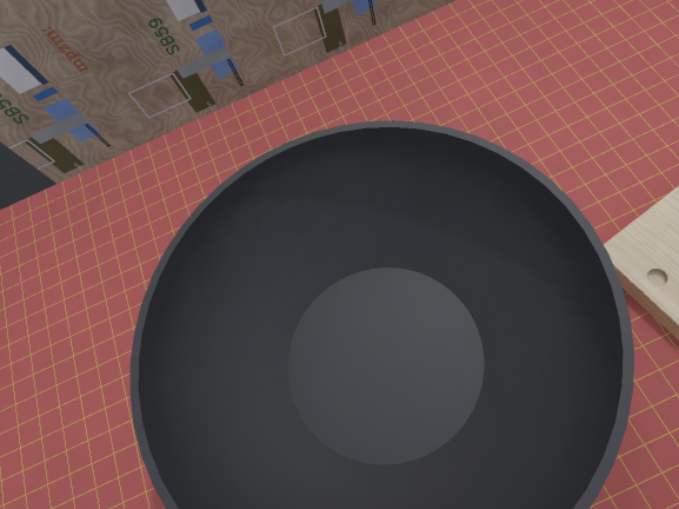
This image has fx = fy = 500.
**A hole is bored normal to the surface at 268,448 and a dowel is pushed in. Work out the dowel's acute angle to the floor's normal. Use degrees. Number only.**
42

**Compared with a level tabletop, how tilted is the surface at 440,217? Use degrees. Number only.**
47

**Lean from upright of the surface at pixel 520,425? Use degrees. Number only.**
47

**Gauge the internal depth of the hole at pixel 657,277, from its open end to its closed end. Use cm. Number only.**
0.5

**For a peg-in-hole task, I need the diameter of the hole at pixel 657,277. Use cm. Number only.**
1.2

